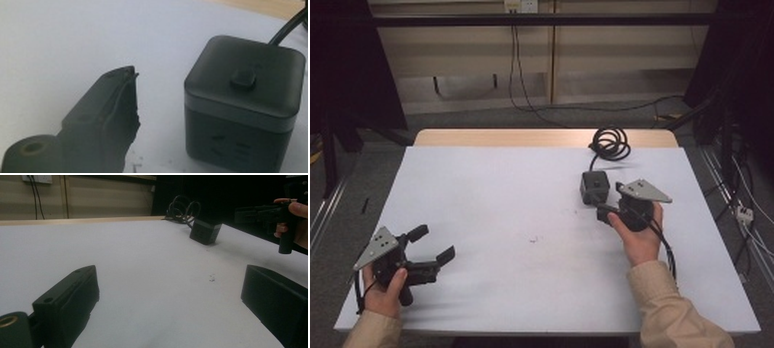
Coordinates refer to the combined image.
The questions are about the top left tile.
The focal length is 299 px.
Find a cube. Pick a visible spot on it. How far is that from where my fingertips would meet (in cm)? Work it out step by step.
Where the fingertips would meet: pixel (220, 91), depth ≈ 11.2 cm
Cube: pixel (246, 103), depth ≈ 14.5 cm
Ahead = object depth − fingertip depth = 14.5 − 11.2 = 3.3 cm
Right of the fingertips ≈ 1.5 cm
Down from the fingertips ≈ 0.8 cm
Straight-line distance = √(ahead² + right² + down²) = √(3.3² + 1.5² + 0.8²) = 3.7 cm
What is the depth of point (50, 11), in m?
0.331
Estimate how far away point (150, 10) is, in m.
0.335
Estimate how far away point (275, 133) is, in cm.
14.7
